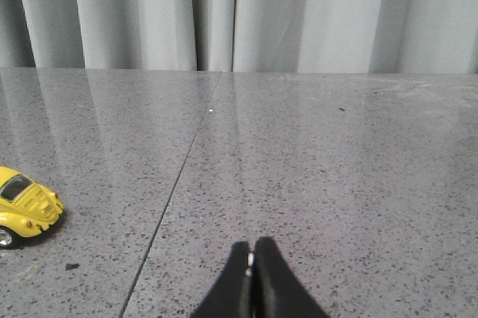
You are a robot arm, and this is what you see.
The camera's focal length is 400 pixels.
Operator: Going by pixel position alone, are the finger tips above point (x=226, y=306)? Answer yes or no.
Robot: Yes.
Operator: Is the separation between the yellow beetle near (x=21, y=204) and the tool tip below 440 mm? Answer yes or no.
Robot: Yes.
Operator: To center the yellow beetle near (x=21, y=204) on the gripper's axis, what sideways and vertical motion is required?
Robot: Left 146 mm, then down 45 mm.
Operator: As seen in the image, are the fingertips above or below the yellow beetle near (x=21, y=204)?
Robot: Below.
